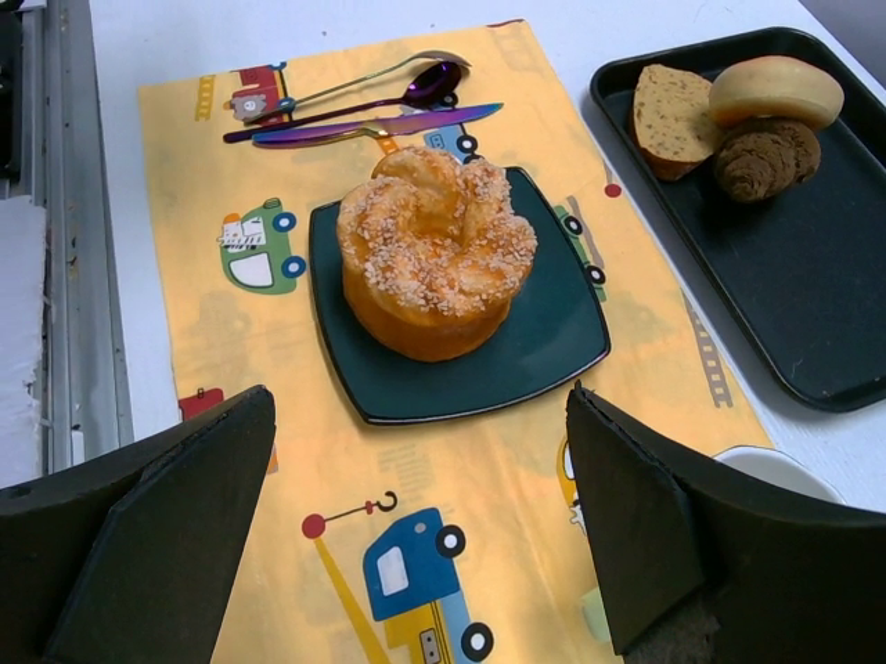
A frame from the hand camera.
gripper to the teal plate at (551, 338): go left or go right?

Right

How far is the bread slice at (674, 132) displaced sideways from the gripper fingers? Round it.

19cm right

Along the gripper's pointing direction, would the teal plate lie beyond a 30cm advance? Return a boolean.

False

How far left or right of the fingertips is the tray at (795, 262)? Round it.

28cm right

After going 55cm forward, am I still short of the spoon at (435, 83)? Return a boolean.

False

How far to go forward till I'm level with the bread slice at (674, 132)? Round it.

33cm

